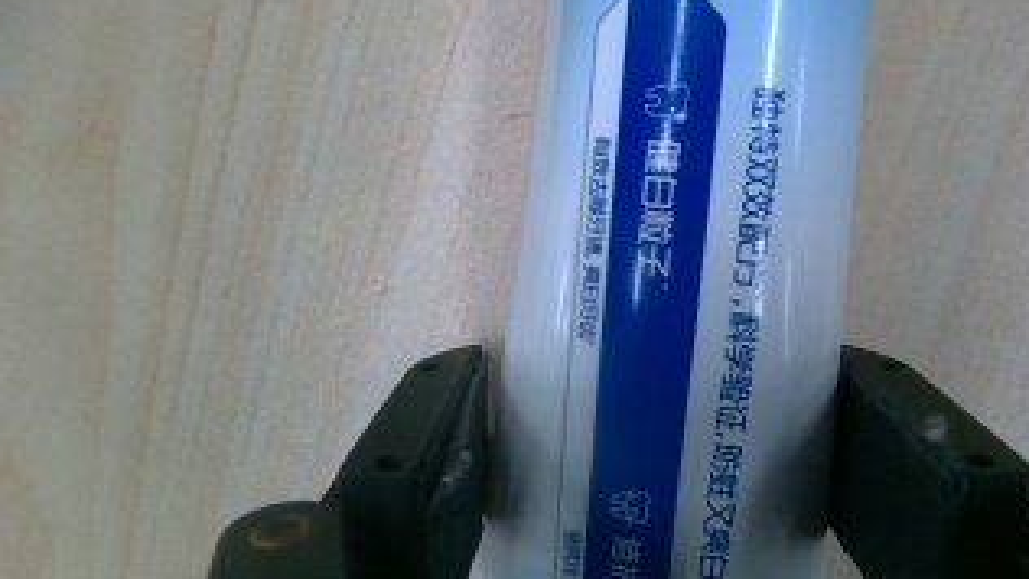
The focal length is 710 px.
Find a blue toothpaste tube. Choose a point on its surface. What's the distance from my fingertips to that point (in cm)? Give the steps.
Where the fingertips would meet: pixel (646, 401), depth ≈ 11.4 cm
Blue toothpaste tube: pixel (649, 574), depth ≈ 7.7 cm
Ahead = object depth − fingertip depth = 7.7 − 11.4 = -3.7 cm
Right of the fingertips ≈ -0.3 cm
Down from the fingertips ≈ 1.7 cm
Straight-line distance = √(ahead² + right² + down²) = √((-3.7)² + (-0.3)² + 1.7²) = 4.1 cm
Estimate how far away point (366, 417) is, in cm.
11.3
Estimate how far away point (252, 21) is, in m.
0.109
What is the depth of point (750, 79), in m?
0.071
